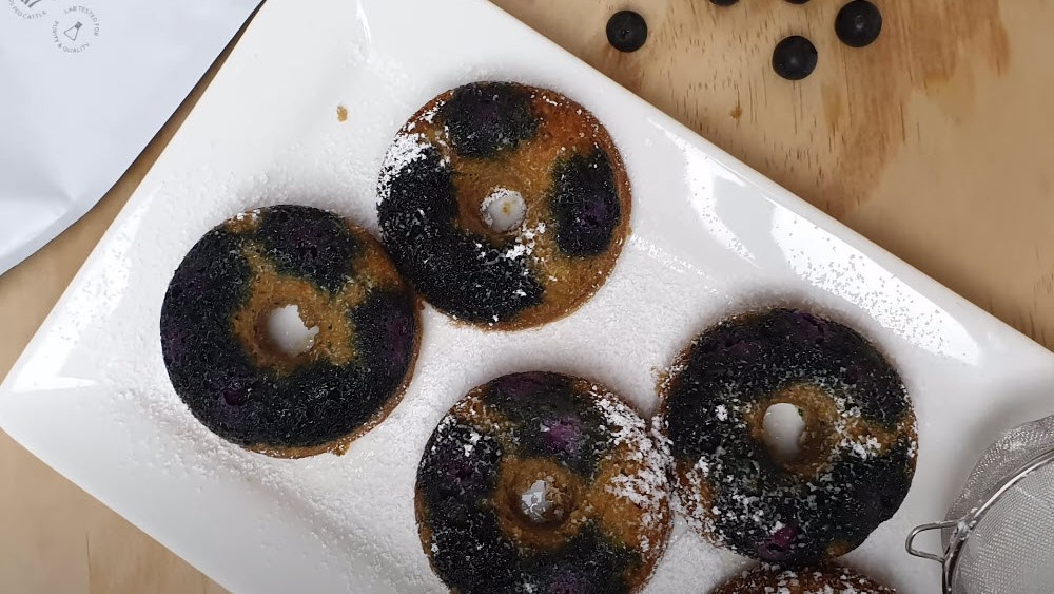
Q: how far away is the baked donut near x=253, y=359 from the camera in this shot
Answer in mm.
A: That's 263 millimetres.
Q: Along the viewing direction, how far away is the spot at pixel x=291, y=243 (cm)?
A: 26.4 centimetres from the camera.
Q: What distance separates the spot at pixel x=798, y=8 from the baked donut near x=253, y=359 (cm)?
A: My estimate is 19.9 centimetres.
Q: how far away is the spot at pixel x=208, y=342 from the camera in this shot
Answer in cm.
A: It's about 26.1 centimetres away.
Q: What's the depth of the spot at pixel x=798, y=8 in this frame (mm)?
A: Its depth is about 290 millimetres.
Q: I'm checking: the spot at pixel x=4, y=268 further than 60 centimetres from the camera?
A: no
